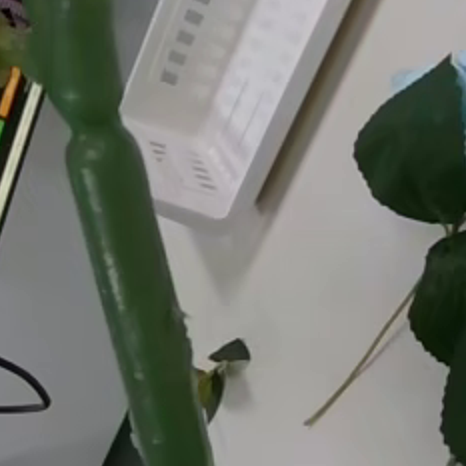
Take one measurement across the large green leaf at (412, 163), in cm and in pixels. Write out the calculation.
Actual size ≈ 7.7 cm
Opposite edges: (403, 90), (420, 219)
Size in pixels = √((420 − 403)² + (219 − 90)²) = 130 px
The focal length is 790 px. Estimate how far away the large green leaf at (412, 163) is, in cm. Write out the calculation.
Depth = focal length × actual size / size in pixels = 790 × 7.7 / 130 = 46.8 cm
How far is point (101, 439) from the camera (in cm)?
312.7
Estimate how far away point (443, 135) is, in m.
0.432
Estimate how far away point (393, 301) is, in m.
0.548
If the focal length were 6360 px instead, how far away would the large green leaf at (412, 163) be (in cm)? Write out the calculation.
Depth = focal length × actual size / size in pixels = 6360 × 7.7 / 130 = 376.7 cm
